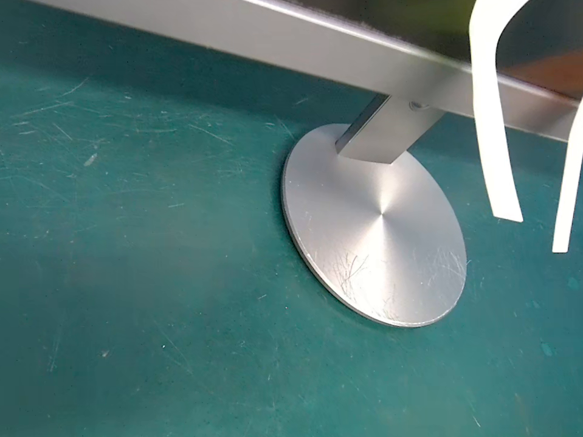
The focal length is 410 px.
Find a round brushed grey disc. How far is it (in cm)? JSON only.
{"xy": [371, 221], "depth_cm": 35.4}
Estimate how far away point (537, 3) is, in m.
0.126
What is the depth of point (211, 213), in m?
0.308
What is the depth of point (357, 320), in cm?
32.0
